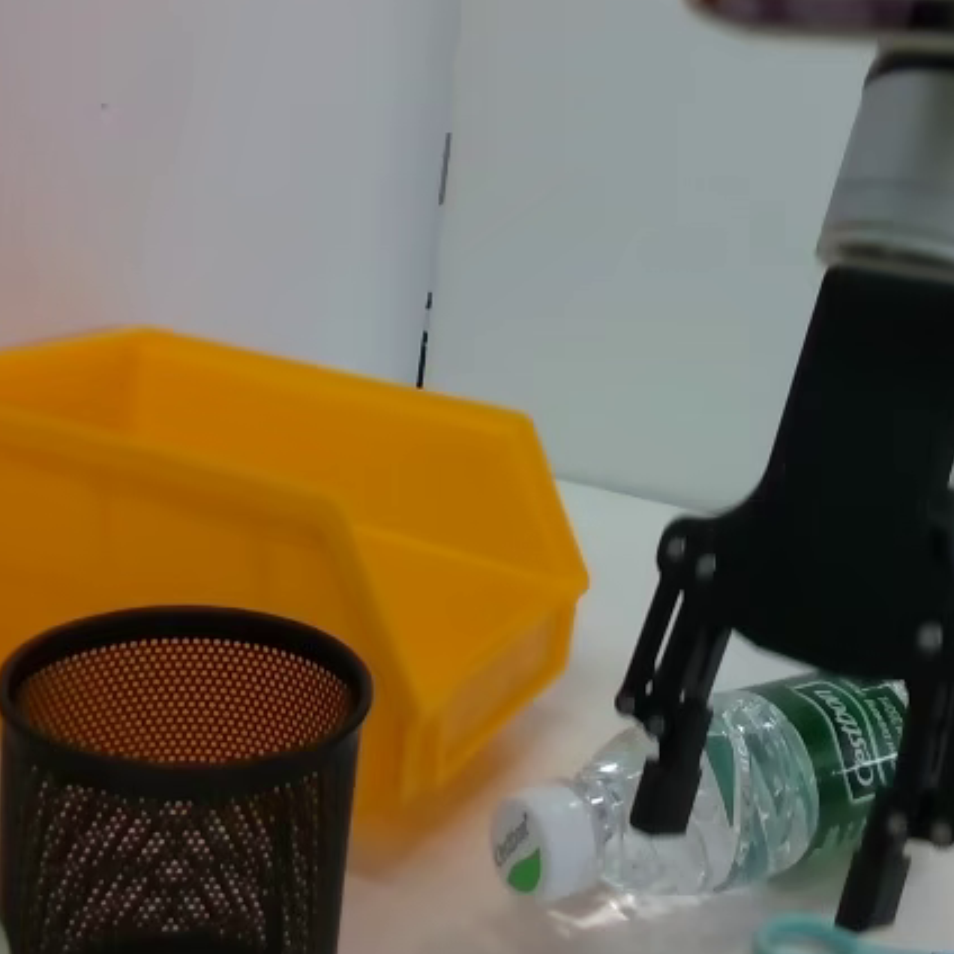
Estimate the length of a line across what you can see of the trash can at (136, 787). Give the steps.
True span ≈ 7.4 cm
Edges: (1, 787), (352, 787)
Span in the image = 352 − 1 = 351 px
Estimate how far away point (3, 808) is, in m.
0.30
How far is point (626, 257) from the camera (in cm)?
84.4
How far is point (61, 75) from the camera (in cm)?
51.8
